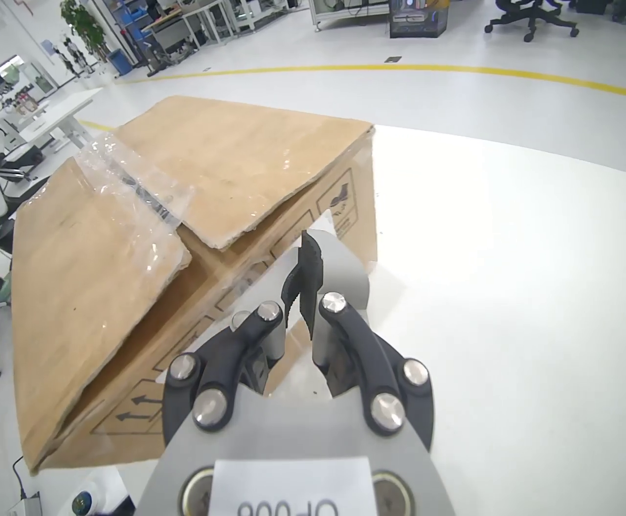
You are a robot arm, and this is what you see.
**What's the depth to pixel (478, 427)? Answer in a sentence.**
Looking through the camera, pixel (478, 427) is about 167 mm away.

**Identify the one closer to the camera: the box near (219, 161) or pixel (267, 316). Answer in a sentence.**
From the camera's viewpoint, the closer of the box near (219, 161) and pixel (267, 316) is pixel (267, 316).

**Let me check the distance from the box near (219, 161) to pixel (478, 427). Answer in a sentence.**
The distance separating the box near (219, 161) and pixel (478, 427) is roughly 279 mm.

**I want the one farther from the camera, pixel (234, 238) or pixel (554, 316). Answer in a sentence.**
Between pixel (554, 316) and pixel (234, 238), the one that lies farther from the camera is pixel (554, 316).

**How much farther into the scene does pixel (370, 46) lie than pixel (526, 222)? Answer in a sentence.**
Pixel (370, 46) sits deeper in the scene than pixel (526, 222), by 1985 mm.

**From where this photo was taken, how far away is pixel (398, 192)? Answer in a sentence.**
Along the camera's viewing axis, pixel (398, 192) is 319 mm out.

